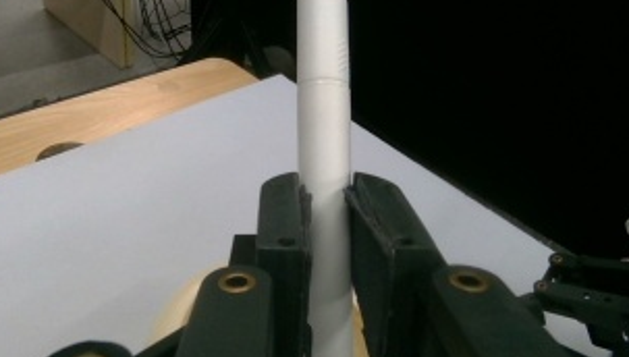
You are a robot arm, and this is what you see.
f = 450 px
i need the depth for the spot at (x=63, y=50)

1.458 m

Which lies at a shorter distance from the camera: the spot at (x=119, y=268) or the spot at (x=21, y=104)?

the spot at (x=119, y=268)

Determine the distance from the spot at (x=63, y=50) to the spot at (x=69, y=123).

1.269 m

